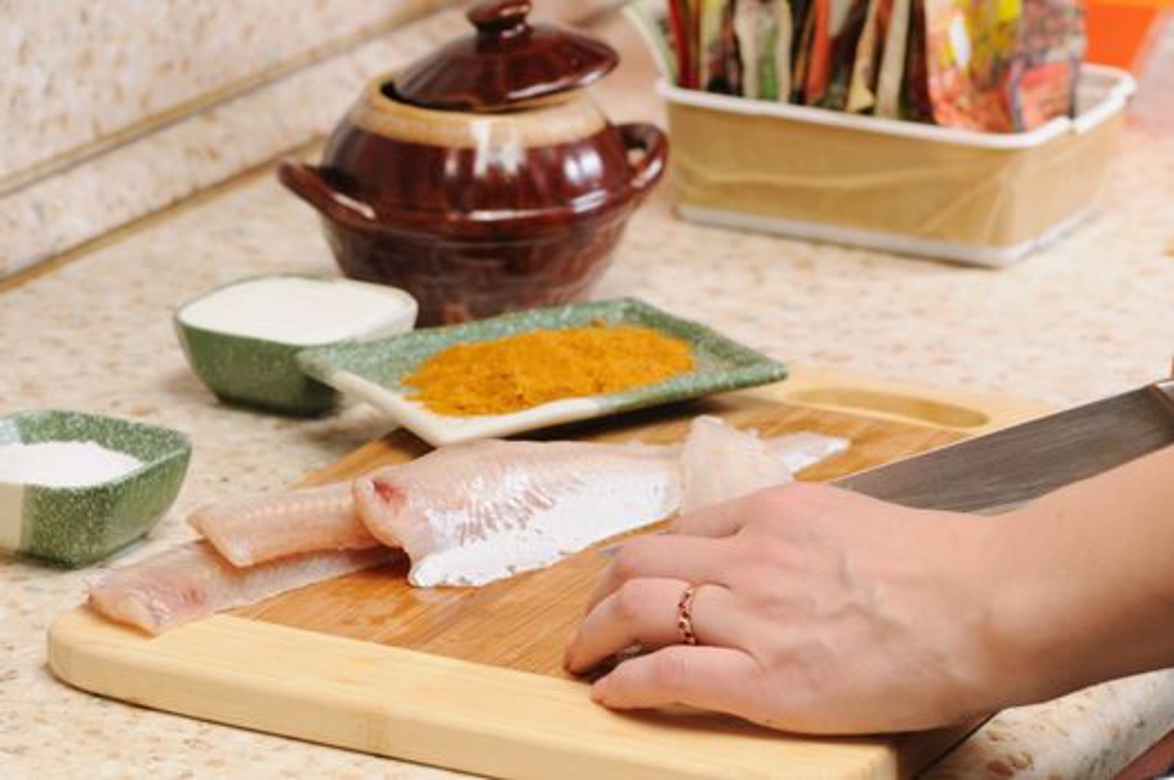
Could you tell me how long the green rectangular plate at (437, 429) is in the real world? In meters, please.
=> 0.19
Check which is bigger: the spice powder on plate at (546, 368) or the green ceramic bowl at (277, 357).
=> spice powder on plate
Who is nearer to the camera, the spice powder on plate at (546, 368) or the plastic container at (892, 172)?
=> spice powder on plate
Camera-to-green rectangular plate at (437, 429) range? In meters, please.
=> 1.35
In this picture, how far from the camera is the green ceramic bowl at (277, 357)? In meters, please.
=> 1.41
